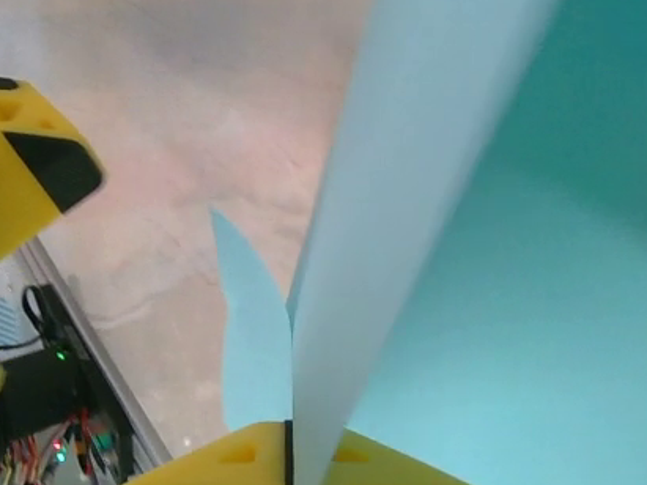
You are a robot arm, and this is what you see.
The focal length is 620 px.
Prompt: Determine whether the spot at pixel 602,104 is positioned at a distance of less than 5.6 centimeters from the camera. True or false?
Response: False

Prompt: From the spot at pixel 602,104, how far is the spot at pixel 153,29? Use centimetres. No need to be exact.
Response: 20 centimeters

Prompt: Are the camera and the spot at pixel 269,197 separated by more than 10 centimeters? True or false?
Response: True

